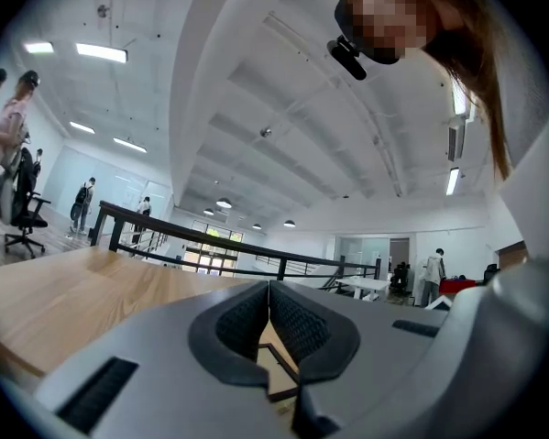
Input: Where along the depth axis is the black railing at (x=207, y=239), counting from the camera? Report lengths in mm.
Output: 947
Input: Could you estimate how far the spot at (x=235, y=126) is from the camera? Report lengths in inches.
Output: 123.4
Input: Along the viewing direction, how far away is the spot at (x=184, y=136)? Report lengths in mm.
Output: 1616
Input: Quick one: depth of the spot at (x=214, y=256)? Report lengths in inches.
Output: 244.2
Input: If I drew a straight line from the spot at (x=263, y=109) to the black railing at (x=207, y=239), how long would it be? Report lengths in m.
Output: 2.995
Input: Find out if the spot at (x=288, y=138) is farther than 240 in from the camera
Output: No.
